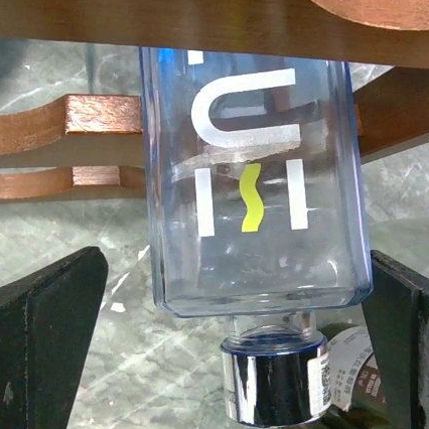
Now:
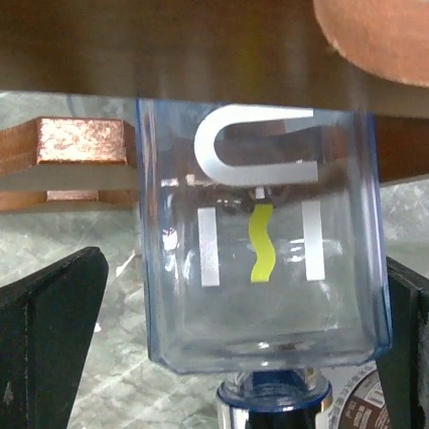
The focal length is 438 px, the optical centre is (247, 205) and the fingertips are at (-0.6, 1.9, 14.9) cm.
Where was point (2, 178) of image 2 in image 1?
[35, 151]
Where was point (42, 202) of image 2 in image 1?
[69, 188]
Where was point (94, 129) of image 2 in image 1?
[114, 104]
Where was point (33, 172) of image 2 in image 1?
[62, 144]
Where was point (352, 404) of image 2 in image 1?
[365, 373]
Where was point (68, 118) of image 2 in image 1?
[92, 95]
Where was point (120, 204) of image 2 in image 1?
[140, 191]
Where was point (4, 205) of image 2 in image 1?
[34, 192]
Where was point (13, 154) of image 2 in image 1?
[45, 128]
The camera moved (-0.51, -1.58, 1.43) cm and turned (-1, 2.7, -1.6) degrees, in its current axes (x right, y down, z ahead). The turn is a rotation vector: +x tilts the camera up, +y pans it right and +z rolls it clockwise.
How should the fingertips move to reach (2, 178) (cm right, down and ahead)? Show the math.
Same point in image 1: (35, 151)
Lens distortion: small
Without the rotation = (35, 151) rotated by (1, -2.7, 1.6) degrees = (10, 135)
Parallax in y = 135 - 178 = -43 px
Pixels from centre = 135 - 205 = -70 px
Depth = (focal length × move down - pixels from centre × move ahead) / parallax = (438 × (-1.58) - (-70) × 1.43) / (-43) = (-692.04 - (-100.1)) / (-43) = -591.94 / (-43) = 13.8 cm
Right of the camera = (x - centre x) × depth / focal length = (2 - 247) × 13.8 / 438 = -7.7 cm
Down from the camera = (y - centre y) × depth / focal length = (178 - 205) × 13.8 / 438 = -0.9 cm
Offset = (right, down, depth) - fingertips = (-7.7, -0.9, 13.8) - (-0.6, 1.9, 14.9) = (-7.1, -2.8, -1.1) cm
Between the fingers? no
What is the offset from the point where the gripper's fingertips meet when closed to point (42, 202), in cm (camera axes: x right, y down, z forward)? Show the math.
Same point in image 1: (69, 188)
Lens distortion: small
Without the rotation = (69, 188) rotated by (1, -2.7, 1.6) degrees = (45, 175)
Parallax in y = 175 - 202 = -27 px
Pixels from centre = 175 - 205 = -30 px
Depth = (focal length × move down - pixels from centre × move ahead) / parallax = (438 × (-1.58) - (-30) × 1.43) / (-27) = (-692.04 - (-42.9)) / (-27) = -649.14 / (-27) = 24.0 cm
Right of the camera = (x - centre x) × depth / focal length = (42 - 247) × 24.0 / 438 = -11.2 cm
Down from the camera = (y - centre y) × depth / focal length = (202 - 205) × 24.0 / 438 = -0.2 cm
Offset = (right, down, depth) - fingertips = (-11.2, -0.2, 24.0) - (-0.6, 1.9, 14.9) = (-10.6, -2.1, 9.1) cm
Between the fingers? no
